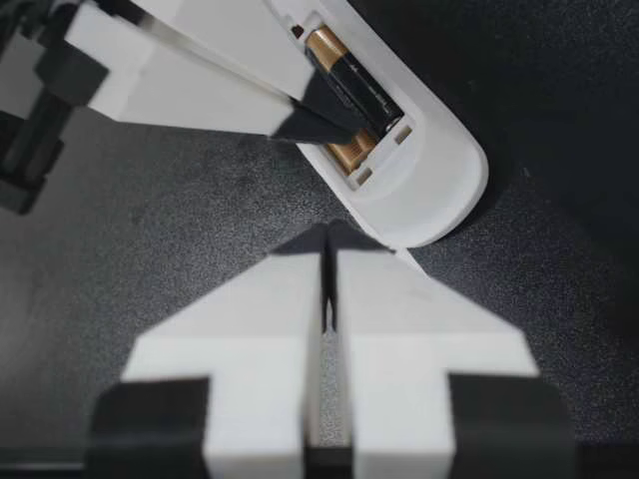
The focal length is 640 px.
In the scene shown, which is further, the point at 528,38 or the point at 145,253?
the point at 145,253

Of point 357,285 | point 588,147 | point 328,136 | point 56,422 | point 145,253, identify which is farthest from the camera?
point 56,422

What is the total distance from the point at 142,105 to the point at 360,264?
0.079 metres

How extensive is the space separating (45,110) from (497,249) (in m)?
0.150

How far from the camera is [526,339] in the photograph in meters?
0.217

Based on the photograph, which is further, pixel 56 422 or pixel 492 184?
pixel 56 422

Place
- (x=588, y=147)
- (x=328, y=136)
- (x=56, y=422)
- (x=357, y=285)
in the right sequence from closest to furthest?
(x=357, y=285) → (x=328, y=136) → (x=588, y=147) → (x=56, y=422)

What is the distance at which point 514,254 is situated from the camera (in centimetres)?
22.0

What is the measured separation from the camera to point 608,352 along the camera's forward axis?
203 millimetres

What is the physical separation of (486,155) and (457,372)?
0.174 metres

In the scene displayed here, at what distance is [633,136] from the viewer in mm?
199

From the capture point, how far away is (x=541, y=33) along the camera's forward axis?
0.215m

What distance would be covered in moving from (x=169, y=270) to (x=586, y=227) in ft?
0.627

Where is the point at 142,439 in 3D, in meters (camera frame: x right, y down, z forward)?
(-0.016, 0.017, 0.057)

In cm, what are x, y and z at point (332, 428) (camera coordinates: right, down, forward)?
(0.7, 7.3, 25.7)

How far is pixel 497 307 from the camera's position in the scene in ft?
0.730

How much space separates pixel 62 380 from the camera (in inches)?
13.90

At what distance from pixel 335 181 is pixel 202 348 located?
168 mm

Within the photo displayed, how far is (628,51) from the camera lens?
0.658 ft

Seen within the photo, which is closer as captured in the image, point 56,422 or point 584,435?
point 584,435

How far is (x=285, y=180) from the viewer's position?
0.273 m

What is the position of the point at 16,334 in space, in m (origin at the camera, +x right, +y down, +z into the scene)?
(-0.179, 0.051, 0.378)

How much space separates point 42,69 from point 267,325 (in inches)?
3.91
